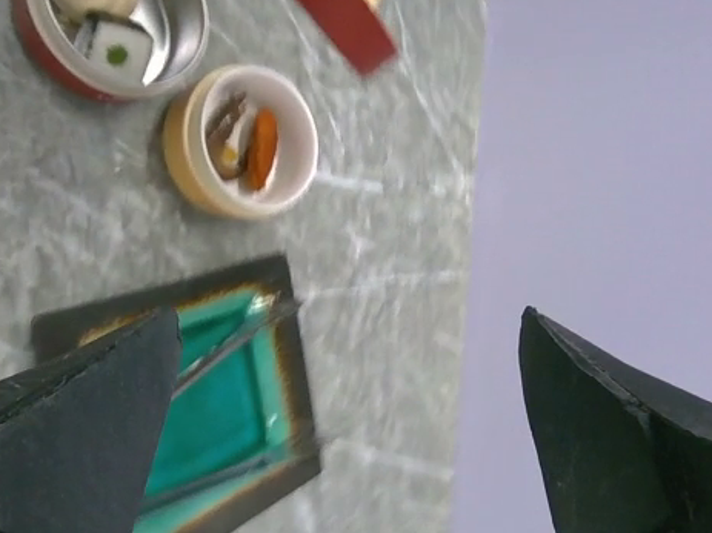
the spot at (129, 212) compared to the spot at (557, 314), nearer:
spot at (129, 212)
the spot at (557, 314) ↔ the spot at (14, 261) distance (centimeters):
53
further back: the spot at (485, 377) or the spot at (217, 123):
spot at (485, 377)
the spot at (326, 364) distance to camera (centimeters):
58
